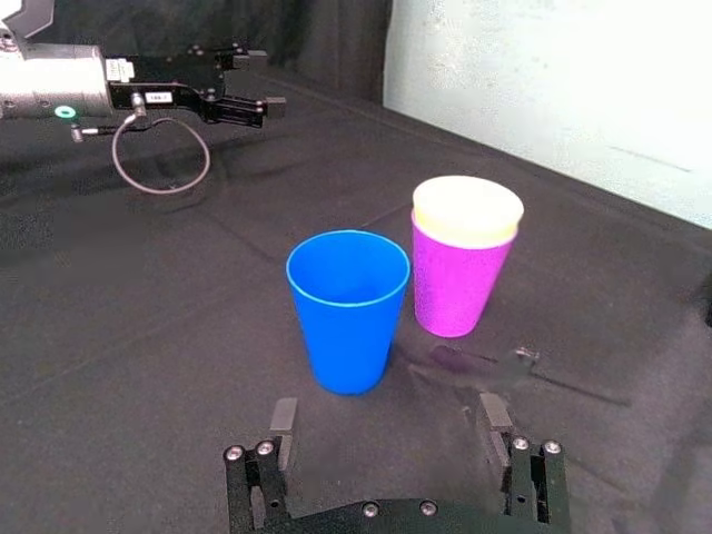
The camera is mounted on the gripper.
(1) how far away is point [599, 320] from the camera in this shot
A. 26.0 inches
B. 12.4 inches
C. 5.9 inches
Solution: B
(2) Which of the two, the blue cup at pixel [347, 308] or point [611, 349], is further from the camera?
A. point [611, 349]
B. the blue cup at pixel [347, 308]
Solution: A
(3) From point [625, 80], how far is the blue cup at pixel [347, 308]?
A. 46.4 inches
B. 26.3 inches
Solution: B
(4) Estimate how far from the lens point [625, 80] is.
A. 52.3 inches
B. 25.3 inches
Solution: B
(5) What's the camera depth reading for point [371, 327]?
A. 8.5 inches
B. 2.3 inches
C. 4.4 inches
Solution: A
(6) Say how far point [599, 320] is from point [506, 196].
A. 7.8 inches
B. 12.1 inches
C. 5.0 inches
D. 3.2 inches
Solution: C
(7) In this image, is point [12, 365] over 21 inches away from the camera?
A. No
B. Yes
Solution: A
